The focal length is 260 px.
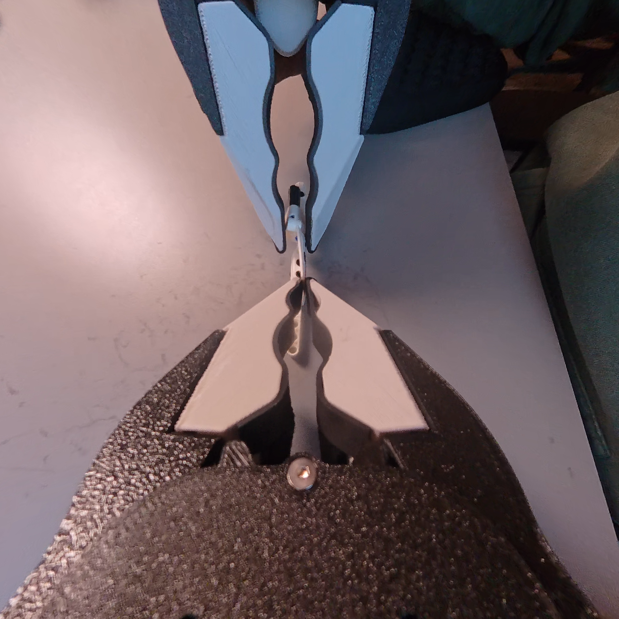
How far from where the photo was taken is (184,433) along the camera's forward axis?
64 millimetres

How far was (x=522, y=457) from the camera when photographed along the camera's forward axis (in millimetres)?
154

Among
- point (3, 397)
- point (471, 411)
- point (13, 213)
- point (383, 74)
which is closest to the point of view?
point (471, 411)

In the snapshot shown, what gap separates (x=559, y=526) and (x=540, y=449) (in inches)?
1.49

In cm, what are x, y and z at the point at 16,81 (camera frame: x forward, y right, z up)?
(21.3, -24.0, 18.7)

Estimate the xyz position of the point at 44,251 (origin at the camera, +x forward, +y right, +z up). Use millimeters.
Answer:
(172, -175, 38)

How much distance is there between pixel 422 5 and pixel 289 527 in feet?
1.153

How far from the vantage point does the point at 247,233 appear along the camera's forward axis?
187 millimetres

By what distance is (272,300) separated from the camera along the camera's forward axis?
4.59 inches

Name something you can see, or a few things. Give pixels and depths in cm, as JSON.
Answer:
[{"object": "thin white lego assembly", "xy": [299, 264], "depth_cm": 15.6}, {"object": "grey table", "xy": [110, 201], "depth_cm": 18.7}]

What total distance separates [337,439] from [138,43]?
361mm

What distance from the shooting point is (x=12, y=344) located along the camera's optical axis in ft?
0.503

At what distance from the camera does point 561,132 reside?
199 mm

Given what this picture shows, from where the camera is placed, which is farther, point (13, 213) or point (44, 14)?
point (44, 14)

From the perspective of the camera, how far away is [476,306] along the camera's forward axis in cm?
18.1

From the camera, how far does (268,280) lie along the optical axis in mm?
177

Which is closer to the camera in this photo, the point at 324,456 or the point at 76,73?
the point at 324,456

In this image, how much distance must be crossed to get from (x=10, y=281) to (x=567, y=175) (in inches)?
14.46
